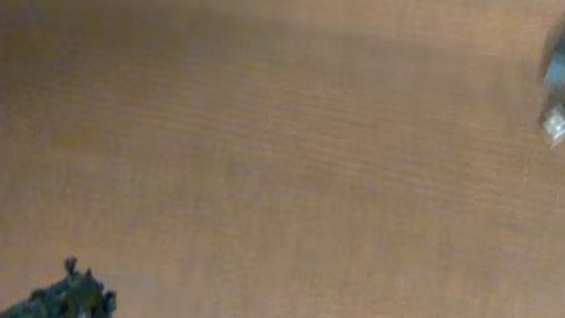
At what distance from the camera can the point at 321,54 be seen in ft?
1.173

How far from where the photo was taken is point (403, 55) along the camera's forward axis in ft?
1.136

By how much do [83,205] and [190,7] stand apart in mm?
153

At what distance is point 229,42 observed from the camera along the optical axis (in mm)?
373

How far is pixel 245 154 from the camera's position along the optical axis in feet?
1.127

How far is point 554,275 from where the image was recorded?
0.286 m

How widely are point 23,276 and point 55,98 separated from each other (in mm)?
117

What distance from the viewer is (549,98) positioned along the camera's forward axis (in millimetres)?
319

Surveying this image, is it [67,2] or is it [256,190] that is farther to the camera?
[67,2]

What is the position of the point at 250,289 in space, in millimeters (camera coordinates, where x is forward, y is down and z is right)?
(317, 75, -17)

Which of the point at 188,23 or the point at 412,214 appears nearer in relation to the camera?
the point at 412,214

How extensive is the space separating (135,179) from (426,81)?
0.197m

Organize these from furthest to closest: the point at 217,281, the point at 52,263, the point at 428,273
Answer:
the point at 52,263 > the point at 217,281 > the point at 428,273

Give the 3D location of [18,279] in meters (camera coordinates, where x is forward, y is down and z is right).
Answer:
(0.343, 0.070, -0.153)

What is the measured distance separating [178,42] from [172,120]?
5.9 cm

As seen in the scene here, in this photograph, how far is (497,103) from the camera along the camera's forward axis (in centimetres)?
32.4

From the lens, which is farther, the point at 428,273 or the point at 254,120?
the point at 254,120

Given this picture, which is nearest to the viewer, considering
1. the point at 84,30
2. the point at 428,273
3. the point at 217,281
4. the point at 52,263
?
the point at 428,273

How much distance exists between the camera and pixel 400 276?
0.303 meters

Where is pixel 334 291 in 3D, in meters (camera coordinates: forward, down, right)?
(0.307, 0.076, 0.031)

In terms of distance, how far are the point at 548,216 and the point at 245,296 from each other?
0.605 ft

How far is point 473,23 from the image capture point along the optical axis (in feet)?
1.131

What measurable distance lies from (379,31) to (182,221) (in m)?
0.179
